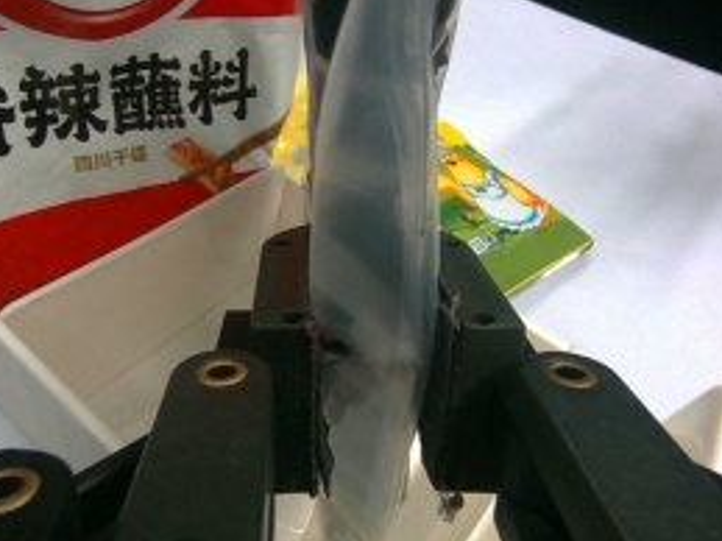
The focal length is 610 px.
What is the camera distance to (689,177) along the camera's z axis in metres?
0.443

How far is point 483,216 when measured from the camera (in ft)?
1.039

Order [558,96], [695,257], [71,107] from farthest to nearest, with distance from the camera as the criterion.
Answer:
[558,96]
[695,257]
[71,107]

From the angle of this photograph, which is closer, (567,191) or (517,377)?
(517,377)

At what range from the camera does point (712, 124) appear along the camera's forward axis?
1.685 ft

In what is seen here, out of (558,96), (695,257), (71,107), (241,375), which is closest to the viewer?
(241,375)

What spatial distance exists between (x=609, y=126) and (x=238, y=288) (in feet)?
1.109

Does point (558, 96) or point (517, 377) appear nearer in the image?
point (517, 377)

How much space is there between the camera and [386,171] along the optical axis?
69 mm

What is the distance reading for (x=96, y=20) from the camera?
0.168m

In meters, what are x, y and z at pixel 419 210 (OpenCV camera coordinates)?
(0.007, -0.007, 0.071)

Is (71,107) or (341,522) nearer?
(341,522)

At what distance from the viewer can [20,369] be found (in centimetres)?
14.0

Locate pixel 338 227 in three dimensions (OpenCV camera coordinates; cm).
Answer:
(-0.3, -0.5, 7.5)

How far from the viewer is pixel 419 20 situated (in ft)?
0.200

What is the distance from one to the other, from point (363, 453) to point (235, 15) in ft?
0.547

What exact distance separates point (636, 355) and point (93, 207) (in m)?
0.254

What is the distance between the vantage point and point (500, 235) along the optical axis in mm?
310

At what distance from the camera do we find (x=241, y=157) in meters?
0.239

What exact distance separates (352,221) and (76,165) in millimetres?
153

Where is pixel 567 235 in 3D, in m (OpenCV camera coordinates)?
(0.109, -0.019, 0.335)

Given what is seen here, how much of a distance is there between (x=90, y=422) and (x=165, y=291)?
109mm

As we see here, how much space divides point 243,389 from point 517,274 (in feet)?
0.808
